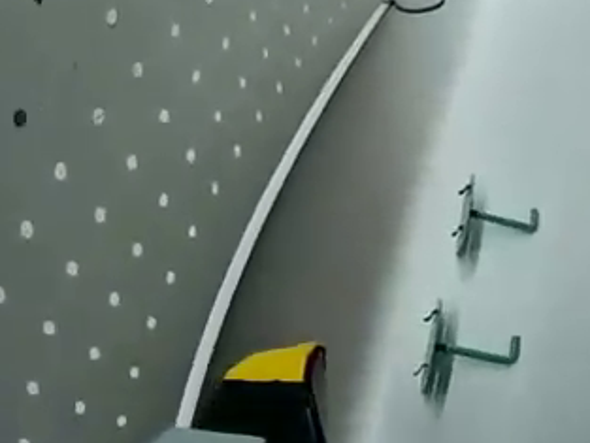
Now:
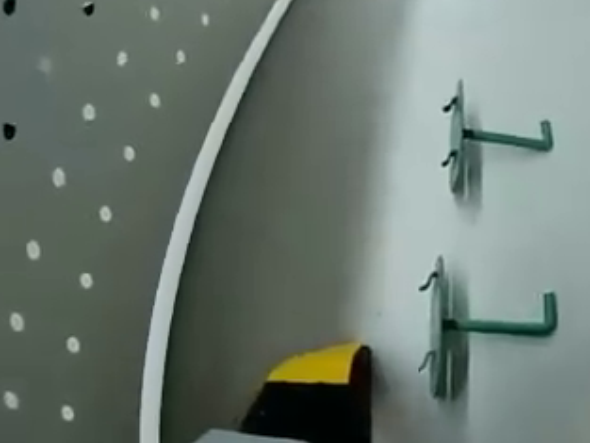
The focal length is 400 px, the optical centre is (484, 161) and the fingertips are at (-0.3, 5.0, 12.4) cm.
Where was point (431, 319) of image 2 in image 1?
[429, 342]
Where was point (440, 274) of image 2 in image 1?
[439, 311]
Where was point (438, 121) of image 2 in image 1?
[453, 201]
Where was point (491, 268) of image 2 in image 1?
[478, 313]
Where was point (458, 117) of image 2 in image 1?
[469, 200]
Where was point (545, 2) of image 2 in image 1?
[555, 104]
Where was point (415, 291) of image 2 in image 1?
[421, 321]
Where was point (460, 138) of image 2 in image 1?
[468, 216]
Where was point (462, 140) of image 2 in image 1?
[469, 218]
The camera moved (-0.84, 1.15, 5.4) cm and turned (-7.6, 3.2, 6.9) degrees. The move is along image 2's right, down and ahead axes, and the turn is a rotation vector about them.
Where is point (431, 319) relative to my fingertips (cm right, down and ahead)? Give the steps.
In image 1: (429, 342)
Lens distortion: too large to triangulate
Depth ≈ 12.2 cm
Right of the camera ≈ -1.7 cm
Down from the camera ≈ 5.1 cm
Offset = (right, down, depth) − fingertips = (-1.7, 5.1, 12.2) − (-0.3, 5.0, 12.4) = (-1.4, 0.1, -0.2) cm
Would the fingertips close on that exact spot? yes
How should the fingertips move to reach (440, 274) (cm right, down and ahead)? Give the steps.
In image 1: (439, 311)
Lens distortion: too large to triangulate
Depth ≈ 13.0 cm
Right of the camera = (x − centre x) × depth / focal length = (440 − 484) × 13.0 / 400 = -1.4 cm
Down from the camera = (y − centre y) × depth / focal length = (274 − 161) × 13.0 / 400 = 3.7 cm
Offset = (right, down, depth) − fingertips = (-1.4, 3.7, 13.0) − (-0.3, 5.0, 12.4) = (-1.1, -1.3, 0.6) cm
Would the fingertips close on that exact spot? maybe
